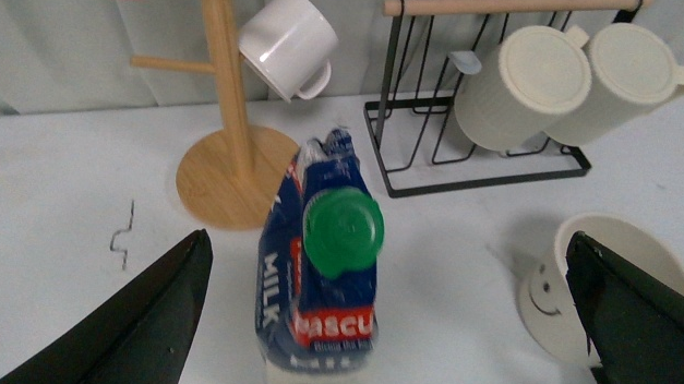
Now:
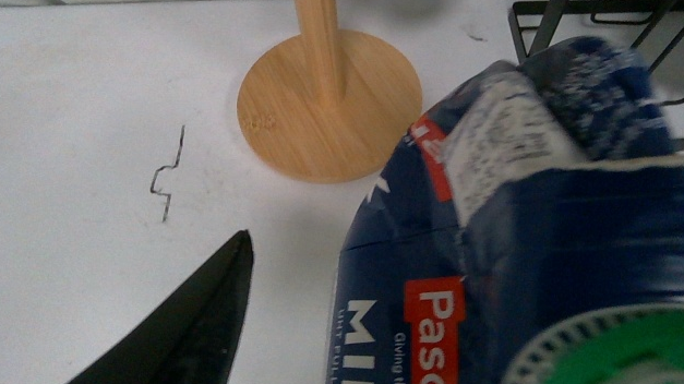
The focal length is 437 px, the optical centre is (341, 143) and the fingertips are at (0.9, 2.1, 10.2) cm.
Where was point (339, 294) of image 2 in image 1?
[260, 258]
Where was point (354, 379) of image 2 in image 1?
[269, 290]
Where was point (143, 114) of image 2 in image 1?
[98, 194]
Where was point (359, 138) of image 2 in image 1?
[266, 197]
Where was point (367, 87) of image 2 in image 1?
[270, 164]
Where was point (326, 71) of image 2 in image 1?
[241, 154]
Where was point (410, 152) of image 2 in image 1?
[289, 181]
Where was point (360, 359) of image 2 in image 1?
[271, 280]
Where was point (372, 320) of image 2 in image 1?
[277, 262]
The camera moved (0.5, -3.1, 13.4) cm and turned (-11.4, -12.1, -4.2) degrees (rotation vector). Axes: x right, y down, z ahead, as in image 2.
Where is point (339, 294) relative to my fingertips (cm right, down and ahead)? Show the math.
Match in image 1: (260, 258)
Lens distortion: small
Without the rotation = (260, 258) rotated by (11.4, 12.1, 4.2) degrees = (350, 165)
Shift in y = 165 − 294 = -129 px
Pixels from centre = 165 − 143 = 22 px
Depth = (focal length × move down − pixels from centre × move ahead) / shift = (437 × (-3.1) − 22 × 13.4) / (-129) = (-1354.7 − 294.8) / (-129) = -1649.5 / (-129) = 12.8 cm
Right of the camera = (x − centre x) × depth / focal length = (339 − 341) × 12.8 / 437 = -0.1 cm
Down from the camera = (y − centre y) × depth / focal length = (294 − 143) × 12.8 / 437 = 4.4 cm
Offset = (right, down, depth) − fingertips = (-0.1, 4.4, 12.8) − (0.9, 2.1, 10.2) = (-1.0, 2.3, 2.6) cm
If I closed now, would that point be between the fingertips? no
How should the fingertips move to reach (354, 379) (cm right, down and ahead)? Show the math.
Match in image 1: (269, 290)
Lens distortion: small
Without the rotation = (269, 290) rotated by (11.4, 12.1, 4.2) degrees = (356, 195)
Shift in y = 195 − 379 = -184 px
Pixels from centre = 195 − 143 = 52 px
Depth = (focal length × move down − pixels from centre × move ahead) / shift = (437 × (-3.1) − 52 × 13.4) / (-184) = (-1354.7 − 696.8) / (-184) = -2051.5 / (-184) = 11.1 cm
Right of the camera = (x − centre x) × depth / focal length = (354 − 341) × 11.1 / 437 = 0.3 cm
Down from the camera = (y − centre y) × depth / focal length = (379 − 143) × 11.1 / 437 = 6.0 cm
Offset = (right, down, depth) − fingertips = (0.3, 6.0, 11.1) − (0.9, 2.1, 10.2) = (-0.6, 3.9, 0.9) cm
If I closed now, would that point be between the fingertips? no
